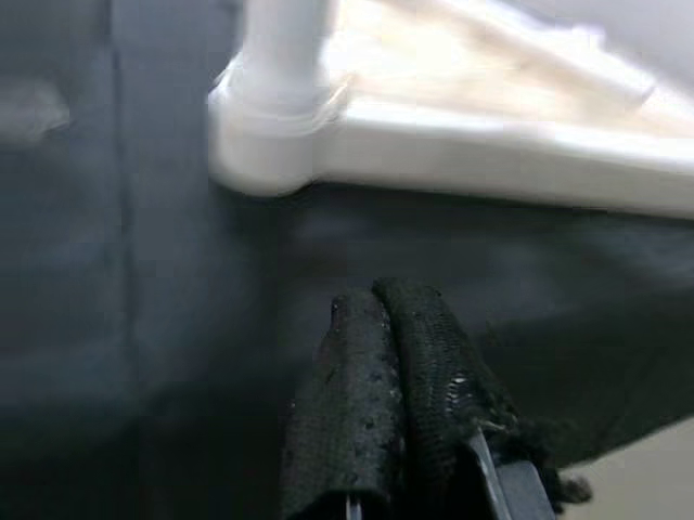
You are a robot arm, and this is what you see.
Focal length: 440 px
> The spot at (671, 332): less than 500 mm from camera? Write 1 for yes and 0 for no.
1
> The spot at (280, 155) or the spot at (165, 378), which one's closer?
the spot at (165, 378)
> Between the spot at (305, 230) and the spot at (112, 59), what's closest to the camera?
the spot at (305, 230)
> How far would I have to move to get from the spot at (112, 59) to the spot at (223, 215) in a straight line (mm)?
173 mm
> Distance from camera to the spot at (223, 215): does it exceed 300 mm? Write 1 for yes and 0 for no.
0
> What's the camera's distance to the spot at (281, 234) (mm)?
201 mm
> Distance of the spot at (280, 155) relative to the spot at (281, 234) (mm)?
35 mm
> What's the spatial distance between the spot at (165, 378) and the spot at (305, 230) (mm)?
91 mm
